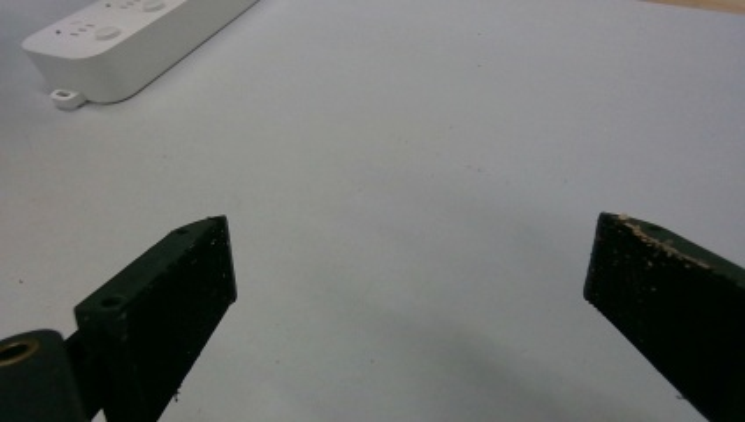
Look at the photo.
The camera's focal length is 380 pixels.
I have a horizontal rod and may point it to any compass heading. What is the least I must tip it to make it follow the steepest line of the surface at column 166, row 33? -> 88°
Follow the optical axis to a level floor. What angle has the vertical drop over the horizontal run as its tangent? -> 50°
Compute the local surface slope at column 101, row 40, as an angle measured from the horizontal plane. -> 1°
